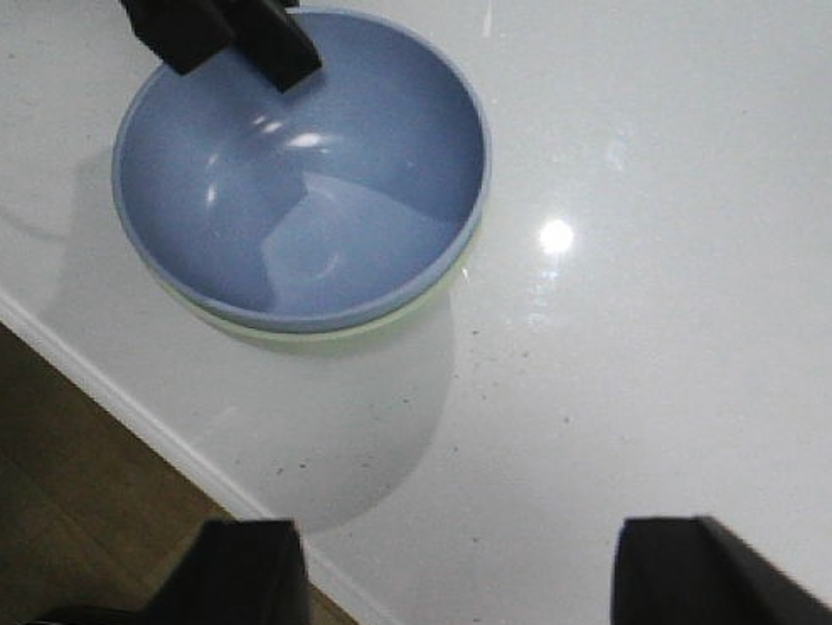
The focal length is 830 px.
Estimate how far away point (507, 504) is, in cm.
32.0
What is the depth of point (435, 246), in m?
0.33
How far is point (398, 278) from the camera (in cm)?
33.7
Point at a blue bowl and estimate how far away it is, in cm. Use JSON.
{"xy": [304, 160], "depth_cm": 35.9}
